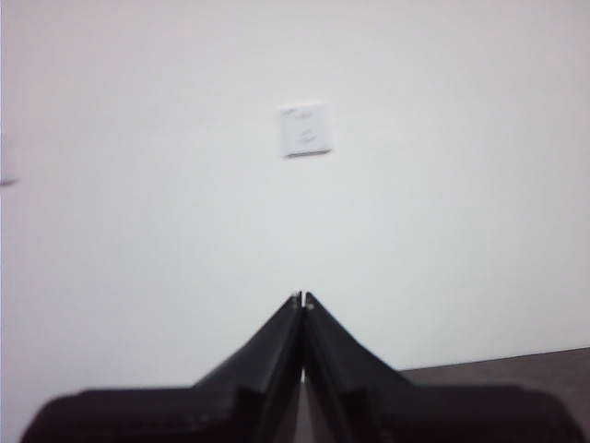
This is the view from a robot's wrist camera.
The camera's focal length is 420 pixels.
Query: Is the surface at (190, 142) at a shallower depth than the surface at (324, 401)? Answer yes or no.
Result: No.
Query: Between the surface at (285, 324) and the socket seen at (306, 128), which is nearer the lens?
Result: The surface at (285, 324).
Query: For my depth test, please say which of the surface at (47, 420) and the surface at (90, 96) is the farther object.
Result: The surface at (90, 96).
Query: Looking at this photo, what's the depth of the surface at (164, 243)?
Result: 83.0 cm.
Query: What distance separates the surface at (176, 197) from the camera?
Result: 83.1 cm.
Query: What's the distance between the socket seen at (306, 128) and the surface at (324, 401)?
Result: 78.8 cm.
